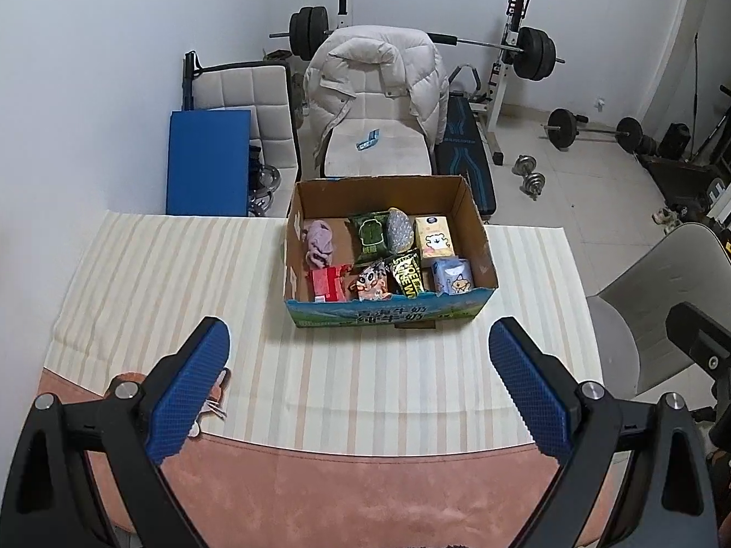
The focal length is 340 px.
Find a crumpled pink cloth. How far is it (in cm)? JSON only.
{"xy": [318, 242], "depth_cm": 59.8}
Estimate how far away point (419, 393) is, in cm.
48.0
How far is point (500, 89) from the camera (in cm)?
179.9
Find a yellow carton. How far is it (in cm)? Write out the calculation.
Pixel: (434, 235)
Edge pixels: (416, 243), (450, 234)
Size in pixels = sqrt((450 - 416)^2 + (243 - 234)^2) = 35 px
Actual size ≈ 6.6 cm
Depth = focal length * actual size / size in pixels = 340 * 6.6 / 35 = 64.1 cm
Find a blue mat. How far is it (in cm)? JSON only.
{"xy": [208, 161], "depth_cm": 102.0}
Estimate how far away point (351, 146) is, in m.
1.320
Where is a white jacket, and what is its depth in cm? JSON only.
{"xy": [420, 64], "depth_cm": 122.4}
